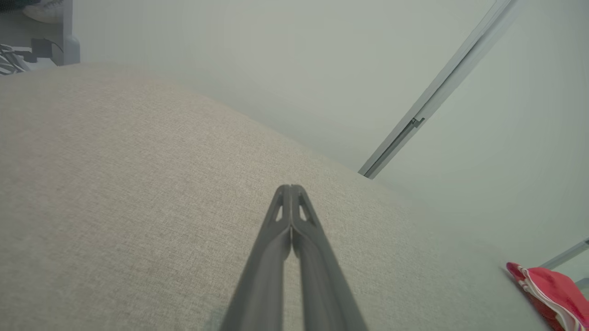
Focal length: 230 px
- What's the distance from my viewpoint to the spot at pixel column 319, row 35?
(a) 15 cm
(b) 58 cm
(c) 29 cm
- b
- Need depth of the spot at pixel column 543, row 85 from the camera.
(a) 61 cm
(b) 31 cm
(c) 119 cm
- a
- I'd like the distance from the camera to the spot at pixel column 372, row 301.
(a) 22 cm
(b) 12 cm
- a
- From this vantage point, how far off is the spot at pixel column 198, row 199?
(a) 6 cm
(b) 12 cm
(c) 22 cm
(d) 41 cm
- c
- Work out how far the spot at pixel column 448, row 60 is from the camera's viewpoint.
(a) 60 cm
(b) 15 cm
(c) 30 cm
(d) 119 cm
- a
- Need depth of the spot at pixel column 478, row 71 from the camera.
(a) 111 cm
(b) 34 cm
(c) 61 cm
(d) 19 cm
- c
